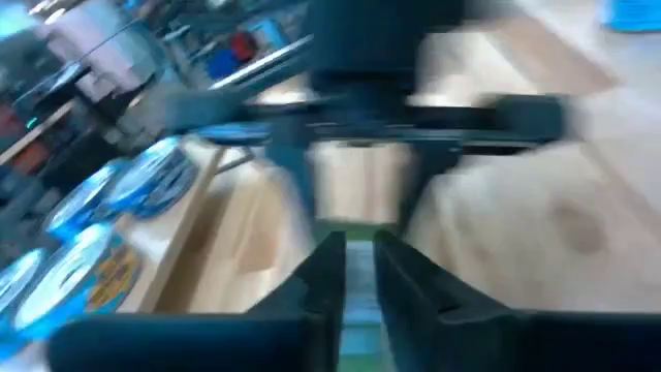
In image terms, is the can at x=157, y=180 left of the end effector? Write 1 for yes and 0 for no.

1

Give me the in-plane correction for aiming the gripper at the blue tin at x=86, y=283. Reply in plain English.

To aim the arm at the blue tin at x=86, y=283, jog it 17.6 cm left and 8.0 cm down.

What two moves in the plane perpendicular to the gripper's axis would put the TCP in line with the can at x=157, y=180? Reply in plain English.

Aligning the claw with the can at x=157, y=180 in gripper coordinates takes 16.9 cm left and 4.0 cm down.

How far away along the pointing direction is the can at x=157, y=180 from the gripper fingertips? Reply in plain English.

Along the gripper's pointing direction, the can at x=157, y=180 lies ahead of the fingertips by 18.8 cm.

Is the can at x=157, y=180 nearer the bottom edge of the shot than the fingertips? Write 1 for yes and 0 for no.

0.

